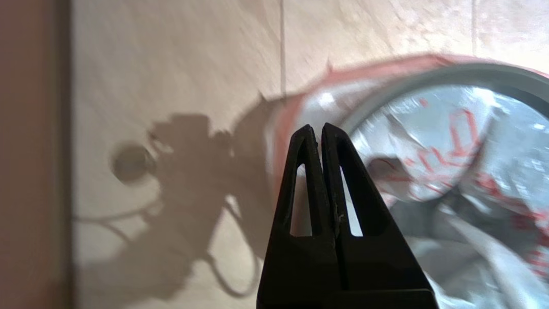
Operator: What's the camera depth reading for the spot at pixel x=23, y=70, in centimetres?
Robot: 39.9
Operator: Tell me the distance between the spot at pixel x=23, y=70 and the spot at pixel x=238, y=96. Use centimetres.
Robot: 26.1
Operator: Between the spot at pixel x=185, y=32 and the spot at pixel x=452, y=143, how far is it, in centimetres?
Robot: 40.7
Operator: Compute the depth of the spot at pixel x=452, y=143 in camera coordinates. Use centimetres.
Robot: 25.1
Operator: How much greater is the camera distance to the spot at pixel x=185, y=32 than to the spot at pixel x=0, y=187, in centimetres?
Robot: 13.7
